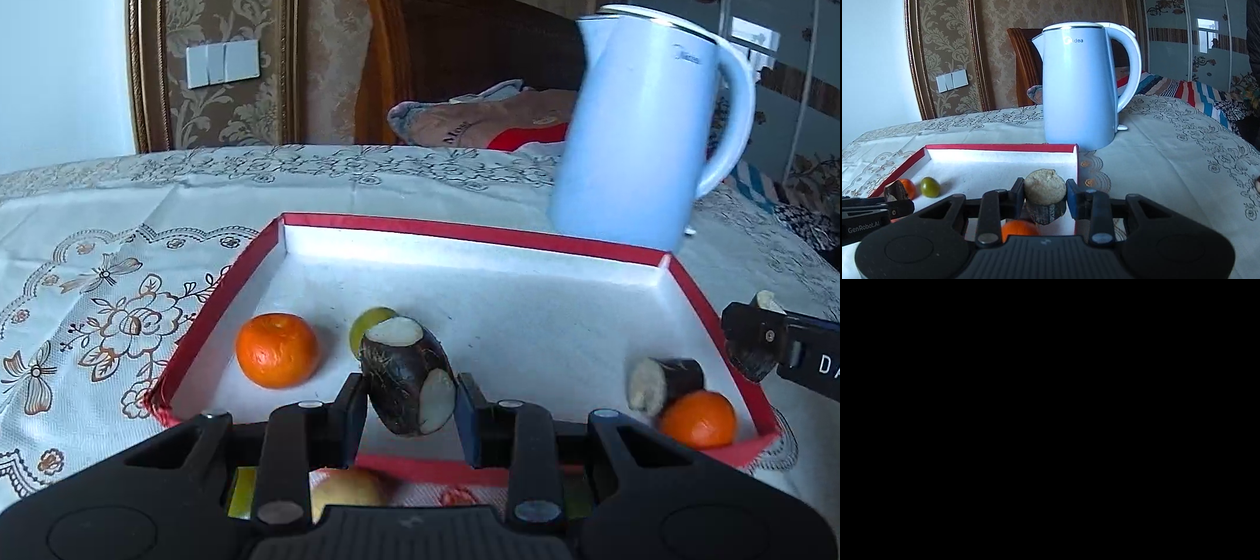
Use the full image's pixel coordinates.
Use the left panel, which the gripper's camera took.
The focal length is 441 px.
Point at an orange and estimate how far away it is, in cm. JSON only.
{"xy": [278, 350], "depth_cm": 20.7}
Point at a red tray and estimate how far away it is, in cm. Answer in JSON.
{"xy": [533, 237], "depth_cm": 31.6}
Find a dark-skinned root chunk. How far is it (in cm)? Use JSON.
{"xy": [408, 383], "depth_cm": 13.5}
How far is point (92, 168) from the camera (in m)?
0.49
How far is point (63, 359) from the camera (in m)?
0.21
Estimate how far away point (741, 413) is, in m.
0.20
